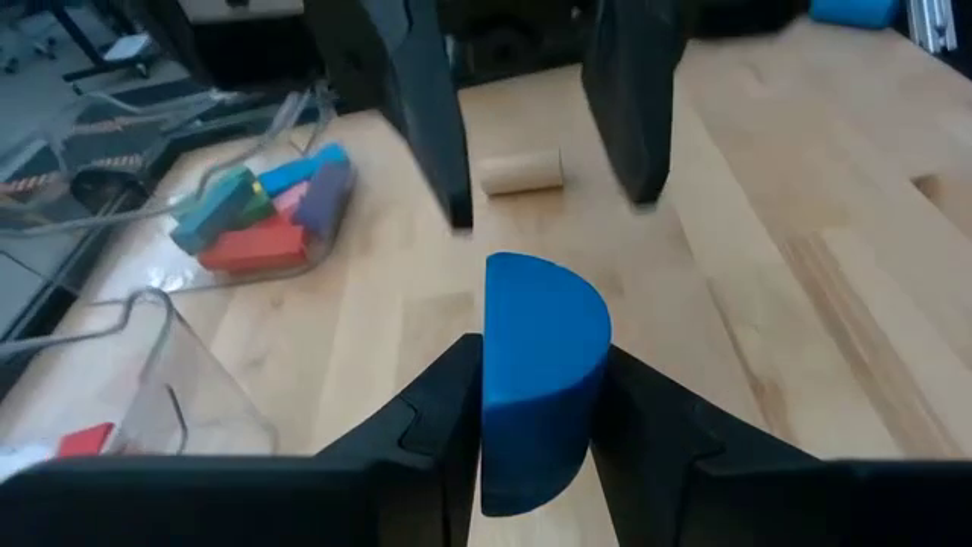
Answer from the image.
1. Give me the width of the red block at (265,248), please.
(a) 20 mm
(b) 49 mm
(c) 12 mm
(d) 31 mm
(d) 31 mm
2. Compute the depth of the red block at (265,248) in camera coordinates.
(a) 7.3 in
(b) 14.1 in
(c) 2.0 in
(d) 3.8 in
(b) 14.1 in
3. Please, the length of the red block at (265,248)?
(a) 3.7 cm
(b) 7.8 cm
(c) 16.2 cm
(b) 7.8 cm
